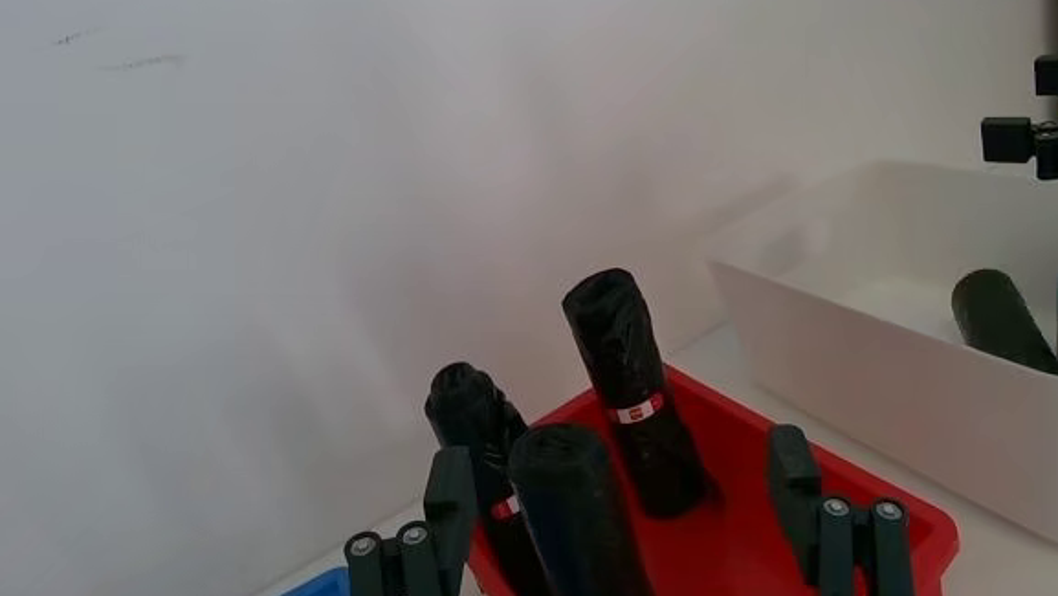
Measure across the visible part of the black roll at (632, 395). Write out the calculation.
Physical size ≈ 3.8 cm
Endpoints: (605, 406), (666, 382)
Size in pixels = √((666 − 605)² + (406 − 382)²) = 66 px
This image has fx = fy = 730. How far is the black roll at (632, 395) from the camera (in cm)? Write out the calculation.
Distance from the camera = focal length × physical size ÷ size in pixels = 730 × 3.8 ÷ 66 = 42.0 cm
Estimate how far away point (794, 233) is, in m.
0.587
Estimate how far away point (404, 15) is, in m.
0.476
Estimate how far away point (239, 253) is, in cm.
45.0
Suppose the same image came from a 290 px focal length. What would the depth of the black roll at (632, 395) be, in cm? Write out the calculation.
Distance from the camera = focal length × physical size ÷ size in pixels = 290 × 3.8 ÷ 66 = 16.7 cm
